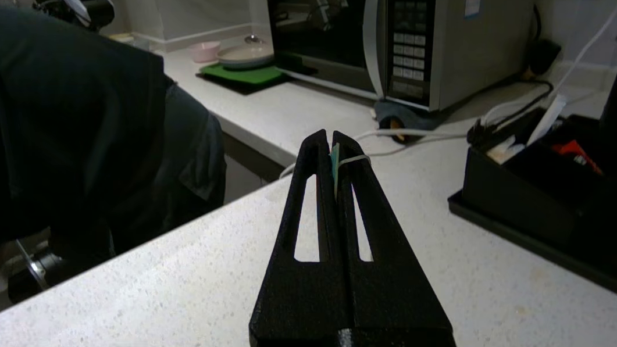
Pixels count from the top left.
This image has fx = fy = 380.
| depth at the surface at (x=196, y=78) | 1068 millimetres. |
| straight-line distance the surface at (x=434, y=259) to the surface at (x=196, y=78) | 879 millimetres. |
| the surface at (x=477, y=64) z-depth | 684 millimetres. |
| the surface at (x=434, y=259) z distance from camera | 403 millimetres. |
